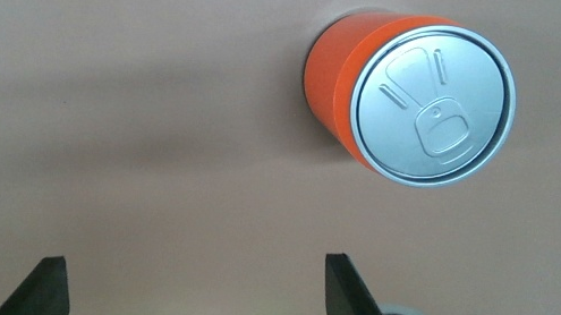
**Question:** What's the along-axis gap between the gripper tips and the can? Give it in inches. A rough figure will do.
**Answer:** 10 in.

**Question:** Say whether the arm needs to shift left or right to align with the can.
**Answer:** Right.

**Question:** In the wrist-mounted camera's frame, is an up or a down shift needed to point at the can?
**Answer:** Up.

